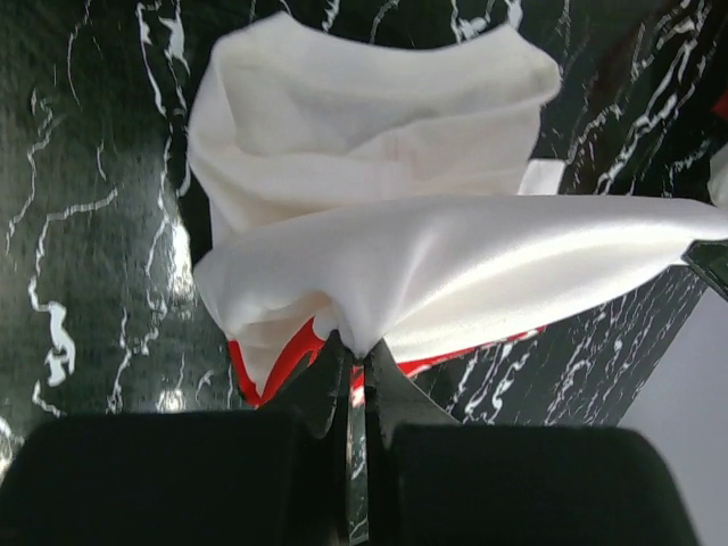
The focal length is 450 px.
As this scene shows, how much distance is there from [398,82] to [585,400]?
0.585 m

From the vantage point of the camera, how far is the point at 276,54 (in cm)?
21.5

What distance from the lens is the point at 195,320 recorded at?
0.877 feet

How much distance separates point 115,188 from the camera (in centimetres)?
21.0

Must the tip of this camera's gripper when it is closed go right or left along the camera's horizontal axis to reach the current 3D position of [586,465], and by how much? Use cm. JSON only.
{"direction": "right", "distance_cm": 1.8}

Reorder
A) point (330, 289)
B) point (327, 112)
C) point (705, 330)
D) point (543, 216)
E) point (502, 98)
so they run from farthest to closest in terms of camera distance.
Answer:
point (705, 330), point (502, 98), point (327, 112), point (543, 216), point (330, 289)

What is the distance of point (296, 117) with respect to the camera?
0.773 ft

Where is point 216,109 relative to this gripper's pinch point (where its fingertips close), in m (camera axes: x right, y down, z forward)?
(-0.070, -0.100, 0.063)

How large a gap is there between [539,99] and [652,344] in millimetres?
540

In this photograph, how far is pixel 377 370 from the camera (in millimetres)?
107

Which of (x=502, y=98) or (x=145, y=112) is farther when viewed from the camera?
(x=502, y=98)

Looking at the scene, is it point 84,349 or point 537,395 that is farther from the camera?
point 537,395

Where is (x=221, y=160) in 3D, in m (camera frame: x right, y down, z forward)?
(-0.073, -0.059, 0.223)

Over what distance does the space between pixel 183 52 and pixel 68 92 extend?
5.0 cm

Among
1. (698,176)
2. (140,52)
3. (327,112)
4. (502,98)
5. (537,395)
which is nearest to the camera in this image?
(140,52)

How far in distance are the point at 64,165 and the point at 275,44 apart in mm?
112

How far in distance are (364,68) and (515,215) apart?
5.17 inches

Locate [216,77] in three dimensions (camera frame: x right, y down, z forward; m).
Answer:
(-0.069, -0.093, 0.205)

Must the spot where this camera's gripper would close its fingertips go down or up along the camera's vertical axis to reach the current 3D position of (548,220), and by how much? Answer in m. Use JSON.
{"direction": "up", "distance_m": 0.041}

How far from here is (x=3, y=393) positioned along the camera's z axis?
0.233 meters

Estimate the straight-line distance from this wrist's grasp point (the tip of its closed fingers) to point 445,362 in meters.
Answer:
0.289

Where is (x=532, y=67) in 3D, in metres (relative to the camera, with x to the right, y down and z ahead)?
(0.112, -0.140, 0.294)

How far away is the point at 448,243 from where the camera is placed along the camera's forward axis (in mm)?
149

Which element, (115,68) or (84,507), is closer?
(84,507)

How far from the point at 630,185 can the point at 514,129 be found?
19.2cm

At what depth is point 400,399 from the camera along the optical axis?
0.284 ft

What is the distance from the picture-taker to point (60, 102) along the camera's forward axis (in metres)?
0.184
